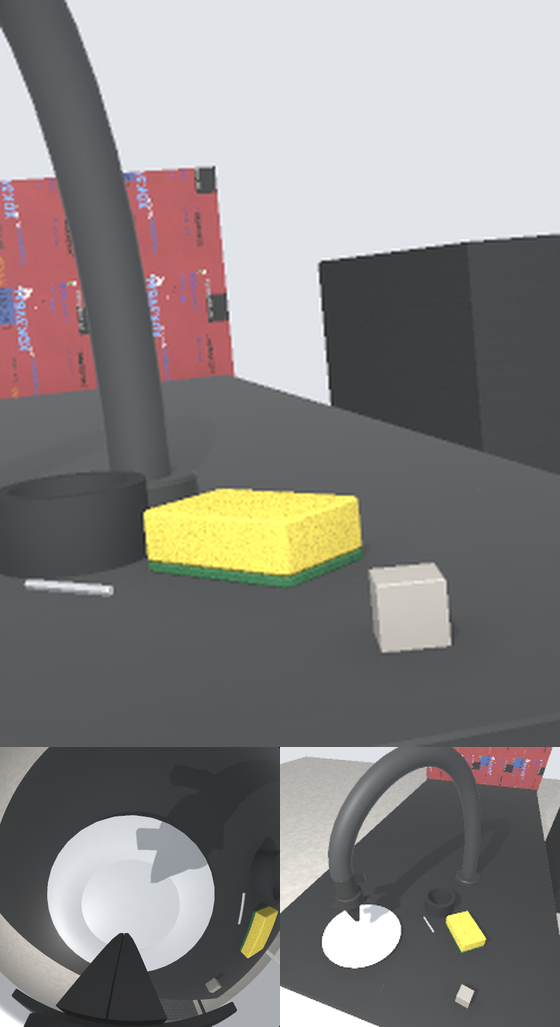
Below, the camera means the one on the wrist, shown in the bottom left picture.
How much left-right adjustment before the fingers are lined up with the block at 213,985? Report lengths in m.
In the left-right direction, the block at 213,985 is displaced from the claw by 0.206 meters to the right.
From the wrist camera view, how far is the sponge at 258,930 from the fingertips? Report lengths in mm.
The sponge at 258,930 sits 263 millimeters from the gripper's fingertips.
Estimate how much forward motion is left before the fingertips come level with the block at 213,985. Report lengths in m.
The axial distance from the jaws to the block at 213,985 is 0.049 meters.
